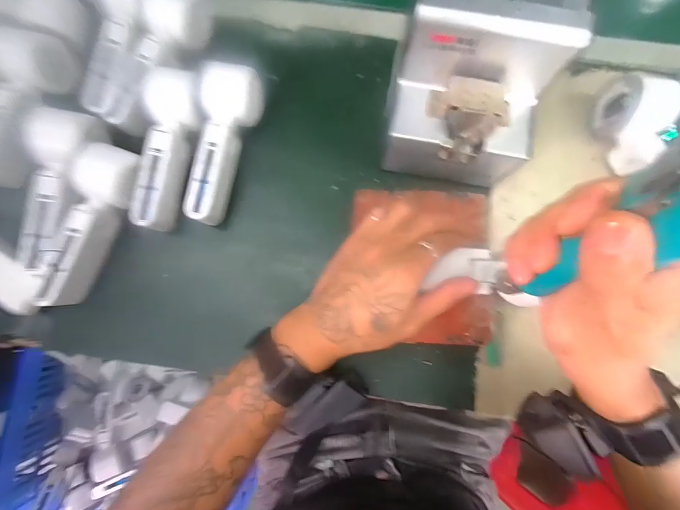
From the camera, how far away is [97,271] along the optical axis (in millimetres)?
331

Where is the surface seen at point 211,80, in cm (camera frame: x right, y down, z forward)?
(-12.6, -17.1, 31.3)

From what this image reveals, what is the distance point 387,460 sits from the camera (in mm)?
397

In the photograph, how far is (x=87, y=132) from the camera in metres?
0.317

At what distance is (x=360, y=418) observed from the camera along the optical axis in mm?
440

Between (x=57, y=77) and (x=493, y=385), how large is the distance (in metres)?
0.563

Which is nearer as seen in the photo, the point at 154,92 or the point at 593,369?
the point at 593,369

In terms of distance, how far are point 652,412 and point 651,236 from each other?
0.136m

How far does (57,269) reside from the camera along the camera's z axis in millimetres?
296

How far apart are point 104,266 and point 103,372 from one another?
0.430 m

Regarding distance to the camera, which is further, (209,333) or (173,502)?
(209,333)

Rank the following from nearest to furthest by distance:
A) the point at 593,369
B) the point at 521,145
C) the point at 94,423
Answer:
the point at 593,369 < the point at 521,145 < the point at 94,423

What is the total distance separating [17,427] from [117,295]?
51.9cm

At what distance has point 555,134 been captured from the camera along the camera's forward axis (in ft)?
1.226

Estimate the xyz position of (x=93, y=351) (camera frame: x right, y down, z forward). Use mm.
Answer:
(-264, 103, 342)

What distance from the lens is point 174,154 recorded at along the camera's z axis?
1.080 feet

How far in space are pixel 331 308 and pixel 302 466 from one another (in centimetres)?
26.6

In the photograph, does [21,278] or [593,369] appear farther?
[21,278]

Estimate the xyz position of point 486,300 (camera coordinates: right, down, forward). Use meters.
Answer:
(0.132, 0.041, 0.289)

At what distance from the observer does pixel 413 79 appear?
0.281 m

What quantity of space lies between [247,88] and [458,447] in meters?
0.513

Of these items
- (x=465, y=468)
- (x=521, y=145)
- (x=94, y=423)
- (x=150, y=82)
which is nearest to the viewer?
(x=521, y=145)

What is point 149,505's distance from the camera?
0.800ft
